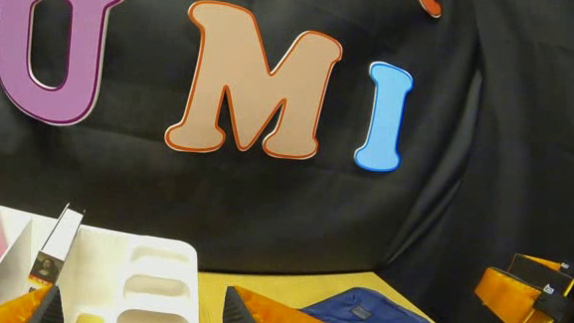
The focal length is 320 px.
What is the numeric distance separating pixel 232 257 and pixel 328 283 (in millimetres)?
292

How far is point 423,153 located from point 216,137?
617 millimetres

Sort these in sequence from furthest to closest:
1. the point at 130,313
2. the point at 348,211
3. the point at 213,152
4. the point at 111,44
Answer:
the point at 348,211, the point at 213,152, the point at 111,44, the point at 130,313

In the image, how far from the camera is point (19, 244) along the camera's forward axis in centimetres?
32.6

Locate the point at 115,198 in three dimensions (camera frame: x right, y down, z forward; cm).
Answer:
(-33.5, 8.7, 56.2)

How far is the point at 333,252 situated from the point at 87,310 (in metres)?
0.62

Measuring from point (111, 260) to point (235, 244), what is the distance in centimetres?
32.7

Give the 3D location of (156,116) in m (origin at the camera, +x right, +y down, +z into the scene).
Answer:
(-0.230, -0.093, 0.531)

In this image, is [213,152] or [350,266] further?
[350,266]

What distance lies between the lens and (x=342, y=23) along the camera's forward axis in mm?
638

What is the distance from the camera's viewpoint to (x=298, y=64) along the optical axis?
2.012 ft

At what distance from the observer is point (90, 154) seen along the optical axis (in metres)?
0.51

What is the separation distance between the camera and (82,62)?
1.431 feet

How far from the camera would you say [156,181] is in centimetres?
58.1

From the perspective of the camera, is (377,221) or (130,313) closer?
(130,313)

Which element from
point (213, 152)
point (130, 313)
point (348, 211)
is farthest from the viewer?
point (348, 211)

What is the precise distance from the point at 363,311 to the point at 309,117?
0.47 m

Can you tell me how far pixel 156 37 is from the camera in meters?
0.48

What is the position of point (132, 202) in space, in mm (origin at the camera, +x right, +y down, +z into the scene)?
(-305, 97, 581)

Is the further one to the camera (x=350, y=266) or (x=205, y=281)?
(x=350, y=266)

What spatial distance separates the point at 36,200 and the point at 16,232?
0.18 metres

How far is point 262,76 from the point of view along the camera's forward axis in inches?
23.03

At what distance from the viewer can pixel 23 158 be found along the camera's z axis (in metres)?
0.46
